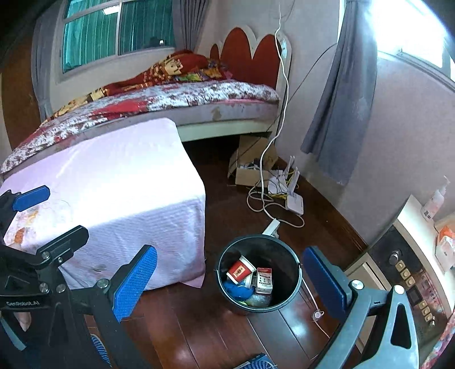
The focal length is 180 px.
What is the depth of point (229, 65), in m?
1.33
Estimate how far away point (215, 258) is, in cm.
70.3
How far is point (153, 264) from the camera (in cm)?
10.2
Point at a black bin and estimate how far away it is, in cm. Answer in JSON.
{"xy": [264, 251], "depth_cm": 55.1}
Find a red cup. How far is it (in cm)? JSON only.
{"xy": [242, 268], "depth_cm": 51.3}
